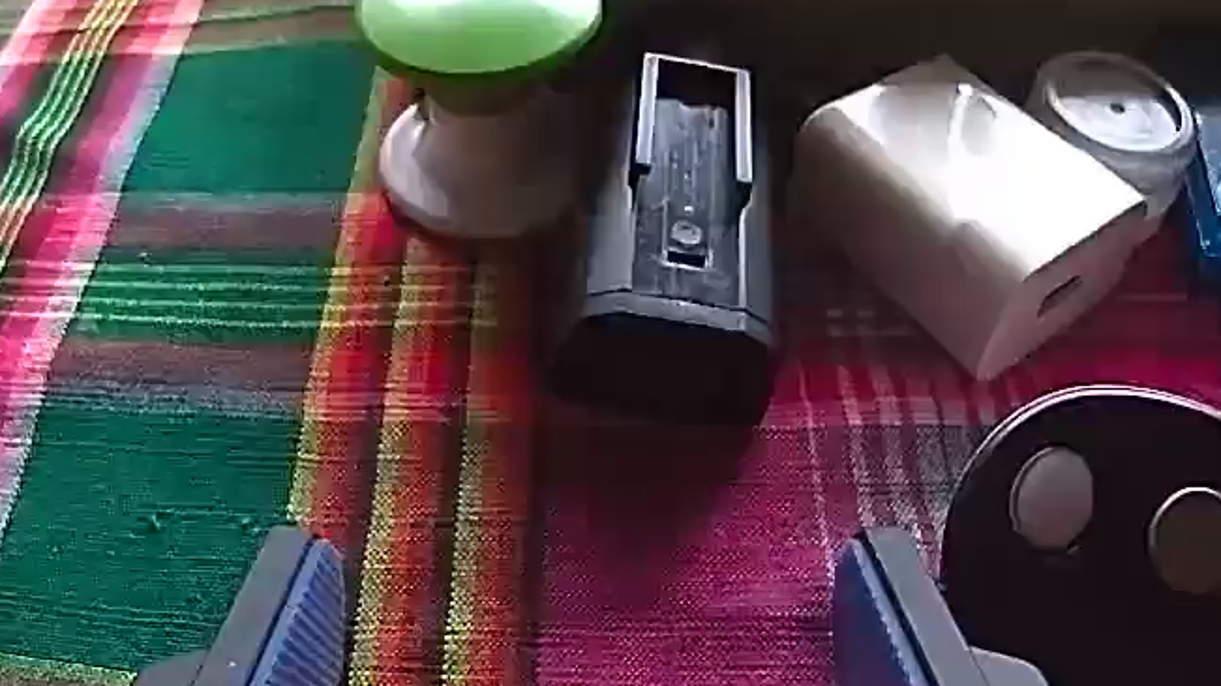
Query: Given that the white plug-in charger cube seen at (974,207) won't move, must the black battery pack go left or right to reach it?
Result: Right
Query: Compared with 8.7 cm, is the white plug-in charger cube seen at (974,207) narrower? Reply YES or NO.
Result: YES
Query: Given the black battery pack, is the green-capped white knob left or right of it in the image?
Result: Left
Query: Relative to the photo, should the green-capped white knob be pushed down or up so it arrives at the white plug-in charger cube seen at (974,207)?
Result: Down
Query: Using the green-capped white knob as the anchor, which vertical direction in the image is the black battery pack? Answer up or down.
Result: Down
